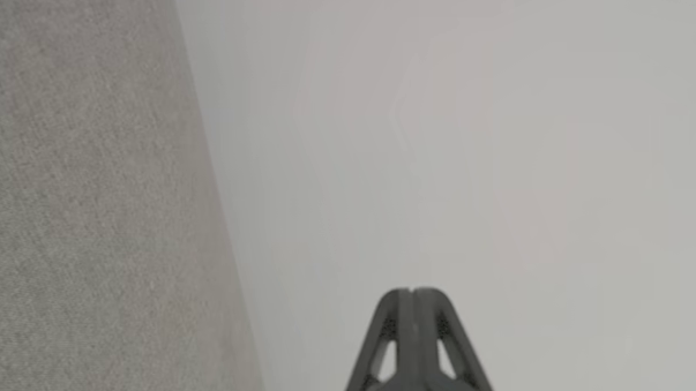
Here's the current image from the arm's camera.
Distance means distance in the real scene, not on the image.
dist point (234,183) to point (601,230): 402 mm
3D distance between point (114,198) and point (672,248): 546 mm
camera-nearest of point (234,183) and point (186,132): point (186,132)
more remote of point (114,198) and point (672,248): point (672,248)
distance point (121,91) to point (186,132): 79 mm
distance from camera to point (121,91): 285 mm
lens-to-point (568,203) distance: 582 mm
point (601,230) depth from viewpoint: 587 mm
